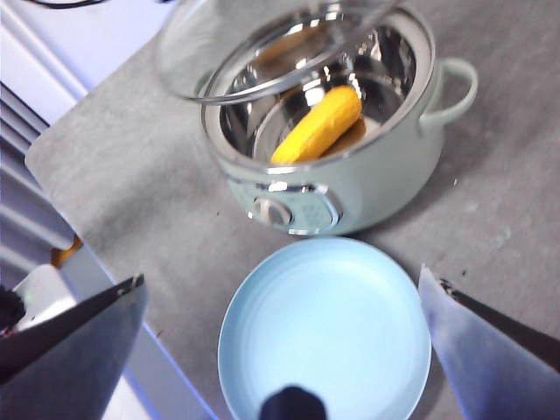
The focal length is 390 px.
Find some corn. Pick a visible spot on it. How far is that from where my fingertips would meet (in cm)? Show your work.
Where the fingertips would meet: pixel (286, 285), depth ≈ 13.4 cm
Corn: pixel (317, 125), depth ≈ 42.4 cm
Ahead = object depth - fingertip depth = 42.4 - 13.4 = 29.0 cm
Right of the fingertips ≈ 3.2 cm
Down from the fingertips ≈ -11.6 cm
Distance = sqrt(ahead^2 + right^2 + down^2) = sqrt(29.0^2 + 3.2^2 + (-11.6)^2) = 31.4 cm
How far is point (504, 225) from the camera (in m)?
0.39
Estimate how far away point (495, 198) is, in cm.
40.5
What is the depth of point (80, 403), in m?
0.09
